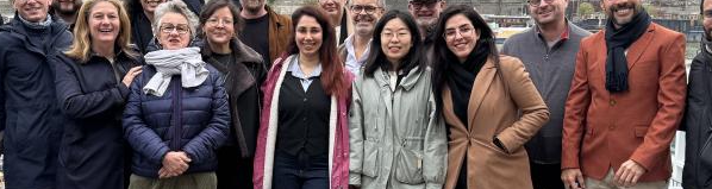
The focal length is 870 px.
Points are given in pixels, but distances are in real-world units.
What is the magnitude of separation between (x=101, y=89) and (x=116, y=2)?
433 millimetres

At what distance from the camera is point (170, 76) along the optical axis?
13.3 ft

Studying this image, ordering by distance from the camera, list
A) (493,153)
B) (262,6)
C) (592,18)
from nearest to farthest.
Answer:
(493,153), (262,6), (592,18)

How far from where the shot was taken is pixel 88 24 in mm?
4118

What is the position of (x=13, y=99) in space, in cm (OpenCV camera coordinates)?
(-167, 2, 415)

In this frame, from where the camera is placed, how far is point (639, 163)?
3974mm

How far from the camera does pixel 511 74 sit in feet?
13.3

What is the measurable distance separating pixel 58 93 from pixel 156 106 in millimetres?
473

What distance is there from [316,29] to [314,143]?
0.55 metres

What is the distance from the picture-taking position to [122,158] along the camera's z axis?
4219mm

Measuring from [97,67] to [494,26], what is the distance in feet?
140

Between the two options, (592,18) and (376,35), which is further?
(592,18)

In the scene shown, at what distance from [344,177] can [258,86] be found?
70 centimetres

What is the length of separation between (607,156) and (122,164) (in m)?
2.32

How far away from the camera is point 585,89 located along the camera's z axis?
4.22 meters

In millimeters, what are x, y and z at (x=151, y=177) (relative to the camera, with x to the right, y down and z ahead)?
(-974, 397, 4101)

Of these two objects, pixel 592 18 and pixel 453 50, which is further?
pixel 592 18

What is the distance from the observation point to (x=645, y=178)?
4092mm

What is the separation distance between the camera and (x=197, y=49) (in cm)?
413

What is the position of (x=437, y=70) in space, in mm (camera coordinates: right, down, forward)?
(379, -111, 4119)

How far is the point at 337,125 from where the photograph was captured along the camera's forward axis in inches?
163

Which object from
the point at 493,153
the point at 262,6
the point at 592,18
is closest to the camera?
the point at 493,153
